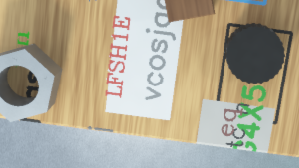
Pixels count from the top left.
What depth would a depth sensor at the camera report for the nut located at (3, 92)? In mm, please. 350
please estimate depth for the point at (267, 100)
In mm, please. 352
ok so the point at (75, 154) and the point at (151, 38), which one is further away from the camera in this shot point at (75, 154)
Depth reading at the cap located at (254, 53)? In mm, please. 331
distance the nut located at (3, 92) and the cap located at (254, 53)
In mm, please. 148
